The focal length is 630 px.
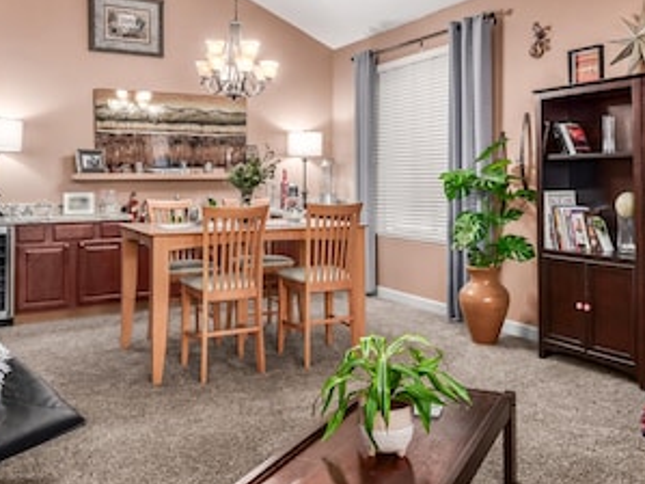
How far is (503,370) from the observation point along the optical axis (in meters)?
3.81

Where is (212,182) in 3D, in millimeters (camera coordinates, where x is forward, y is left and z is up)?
(6470, 1079, 621)

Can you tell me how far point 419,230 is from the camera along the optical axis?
223 inches

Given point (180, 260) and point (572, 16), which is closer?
point (572, 16)

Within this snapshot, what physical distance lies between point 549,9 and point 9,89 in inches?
178

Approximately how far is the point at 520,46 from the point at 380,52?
1.84 meters

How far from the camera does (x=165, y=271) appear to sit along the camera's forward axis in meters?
3.76

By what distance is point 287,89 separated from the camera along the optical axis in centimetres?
667

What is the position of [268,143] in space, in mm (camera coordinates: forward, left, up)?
(6667, 543, 1054)

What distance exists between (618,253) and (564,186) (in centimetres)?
65

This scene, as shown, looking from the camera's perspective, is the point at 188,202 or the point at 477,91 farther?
the point at 188,202

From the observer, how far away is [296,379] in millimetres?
3789

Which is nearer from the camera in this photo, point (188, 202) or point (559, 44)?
point (559, 44)

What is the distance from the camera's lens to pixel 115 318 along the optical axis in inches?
214

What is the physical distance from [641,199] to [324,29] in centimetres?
403

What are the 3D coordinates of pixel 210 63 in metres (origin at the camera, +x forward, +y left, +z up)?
(4.32, 0.75, 1.23)

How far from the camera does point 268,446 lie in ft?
9.50

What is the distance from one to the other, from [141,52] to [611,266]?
15.2ft

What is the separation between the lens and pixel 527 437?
9.35 feet

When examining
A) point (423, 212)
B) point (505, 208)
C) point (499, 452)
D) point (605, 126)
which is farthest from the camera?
point (423, 212)

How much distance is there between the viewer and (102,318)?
215 inches

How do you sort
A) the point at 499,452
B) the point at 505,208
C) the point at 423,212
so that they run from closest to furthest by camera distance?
1. the point at 499,452
2. the point at 505,208
3. the point at 423,212

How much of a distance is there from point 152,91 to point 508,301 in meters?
3.91
